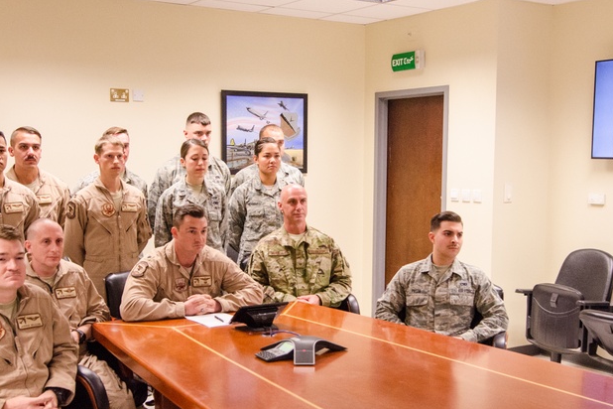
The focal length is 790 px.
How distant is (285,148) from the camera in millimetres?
7314

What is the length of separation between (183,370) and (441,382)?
1.01m

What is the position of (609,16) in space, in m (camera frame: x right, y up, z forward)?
(2.36, 1.46, 6.26)

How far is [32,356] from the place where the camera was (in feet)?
10.0

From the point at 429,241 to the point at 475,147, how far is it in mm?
1103

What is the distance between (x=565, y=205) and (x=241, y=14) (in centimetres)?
324

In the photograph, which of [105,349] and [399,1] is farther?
[399,1]

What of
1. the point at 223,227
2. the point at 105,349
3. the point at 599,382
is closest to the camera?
the point at 599,382

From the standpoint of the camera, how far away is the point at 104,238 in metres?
4.90

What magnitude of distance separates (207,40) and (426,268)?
3.48m

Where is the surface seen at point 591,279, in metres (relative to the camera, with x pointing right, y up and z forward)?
(2.25, -0.59, 6.23)

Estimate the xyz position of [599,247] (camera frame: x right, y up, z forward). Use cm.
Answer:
(237, -35, 638)

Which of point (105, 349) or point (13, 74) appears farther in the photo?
point (13, 74)

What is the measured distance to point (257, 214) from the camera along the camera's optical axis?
560 cm

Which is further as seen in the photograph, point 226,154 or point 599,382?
point 226,154

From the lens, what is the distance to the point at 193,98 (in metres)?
6.82

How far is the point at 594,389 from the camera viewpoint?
2.79m

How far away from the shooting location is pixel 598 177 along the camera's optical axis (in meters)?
6.39

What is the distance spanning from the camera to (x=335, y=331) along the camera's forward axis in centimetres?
383

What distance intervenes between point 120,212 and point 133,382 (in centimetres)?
127

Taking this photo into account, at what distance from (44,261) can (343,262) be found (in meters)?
1.79

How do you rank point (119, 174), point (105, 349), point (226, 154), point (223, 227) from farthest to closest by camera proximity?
point (226, 154)
point (223, 227)
point (119, 174)
point (105, 349)

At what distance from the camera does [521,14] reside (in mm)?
6476
